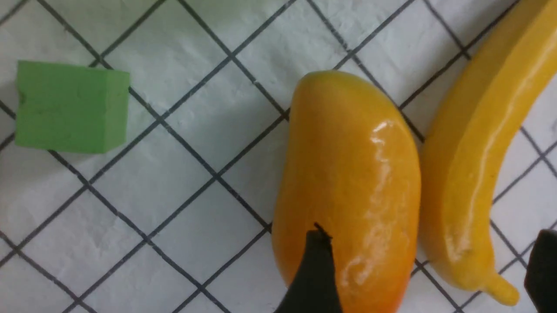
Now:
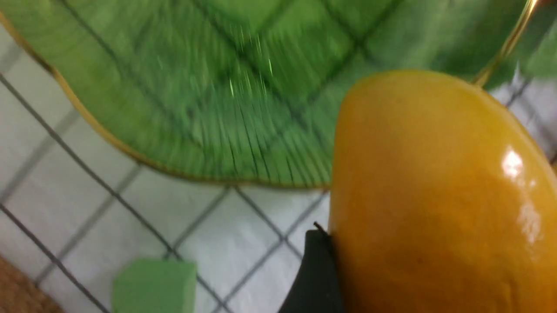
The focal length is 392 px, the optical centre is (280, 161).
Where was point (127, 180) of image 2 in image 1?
out of view
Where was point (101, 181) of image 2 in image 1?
out of view
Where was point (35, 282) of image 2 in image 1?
out of view
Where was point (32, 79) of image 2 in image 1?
out of view
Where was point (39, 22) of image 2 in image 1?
out of view
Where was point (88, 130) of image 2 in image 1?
out of view
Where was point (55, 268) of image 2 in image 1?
out of view
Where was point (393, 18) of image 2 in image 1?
out of view
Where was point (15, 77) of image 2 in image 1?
out of view
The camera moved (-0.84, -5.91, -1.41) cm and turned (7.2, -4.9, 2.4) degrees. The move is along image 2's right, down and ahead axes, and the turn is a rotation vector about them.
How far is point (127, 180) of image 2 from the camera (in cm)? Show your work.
Match in image 1: out of view, so can't triangulate
Depth ≈ 20.7 cm
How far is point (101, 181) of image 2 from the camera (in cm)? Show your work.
Match in image 1: out of view, so can't triangulate
Depth ≈ 20.6 cm
